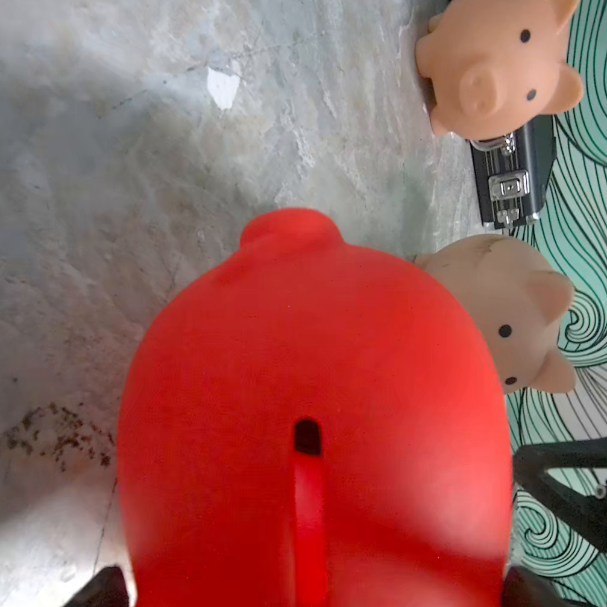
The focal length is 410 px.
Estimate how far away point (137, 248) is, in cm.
13.6
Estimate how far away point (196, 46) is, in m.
0.156
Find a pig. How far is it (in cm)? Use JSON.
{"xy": [516, 296], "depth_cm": 25.0}
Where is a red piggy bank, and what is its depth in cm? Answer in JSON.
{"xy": [331, 412], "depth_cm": 7.9}
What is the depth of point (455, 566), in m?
0.081
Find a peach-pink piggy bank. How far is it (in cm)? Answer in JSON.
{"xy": [492, 50], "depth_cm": 29.1}
